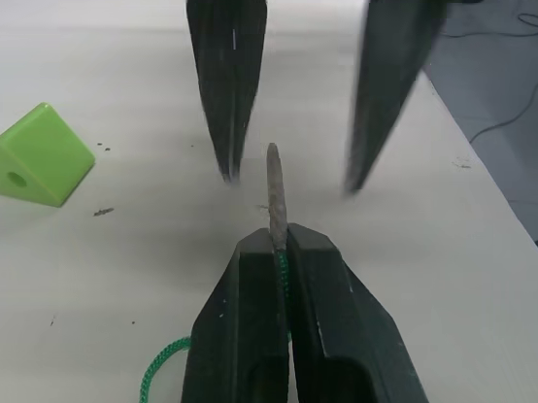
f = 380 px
What's the grasp width for the lime green block (cm)?

3.8

Tell me the distance from the camera to the lime green block. Use cm.

14.3

